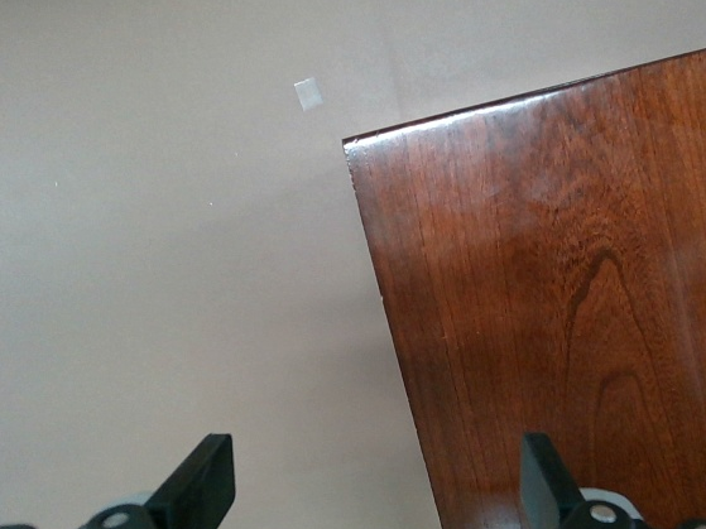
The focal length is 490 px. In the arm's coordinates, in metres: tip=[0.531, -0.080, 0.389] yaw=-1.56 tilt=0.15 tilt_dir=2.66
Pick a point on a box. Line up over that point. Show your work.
Box: pixel (568, 323)
Going straight down, the gripper lands at: (412, 294)
Gap right in the picture ≈ 0.111 m
Gap up in the picture ≈ -0.021 m
Picture right, in the arm's axes = (cos(yaw), sin(yaw)) = (cos(-1.56), sin(-1.56)) = (0.011, -1.000)
Picture up, in the arm's axes = (-sin(yaw), cos(yaw)) = (1.000, 0.011)
Move = gap right * picture right + gap up * picture up = 0.111 * (0.011, -1.000) + (-0.021) * (1.000, 0.011) = (-0.020, -0.111) m
Target = tip + move = (0.531, -0.080) + (-0.020, -0.111) = (0.511, -0.191) m
Length of the move = sqrt((-0.020)^2 + (-0.111)^2) = 0.113 m
Lined up to begin with (within 0.02 m)? 0.113 >= 0.02, so no
